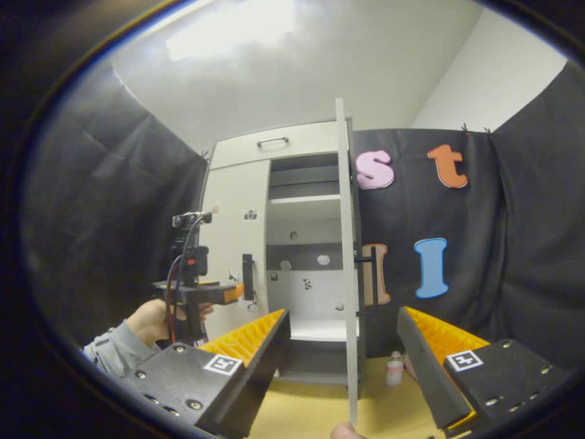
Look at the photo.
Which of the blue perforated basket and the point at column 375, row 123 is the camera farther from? Not in view.
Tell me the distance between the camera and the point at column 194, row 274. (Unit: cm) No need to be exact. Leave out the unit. 32
